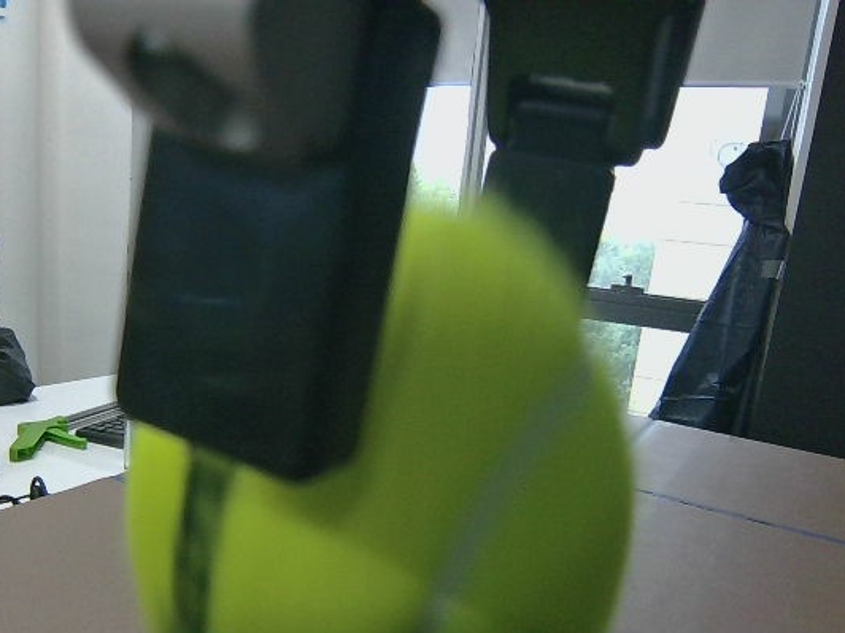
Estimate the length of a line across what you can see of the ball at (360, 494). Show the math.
True size ≈ 9.6 cm
Edge pixels: (127, 521), (627, 464)
Apparent size = √((627 - 127)² + (521 - 464)²) = 503 px
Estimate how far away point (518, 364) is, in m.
0.118
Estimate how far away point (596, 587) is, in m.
0.130
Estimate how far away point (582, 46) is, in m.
0.167
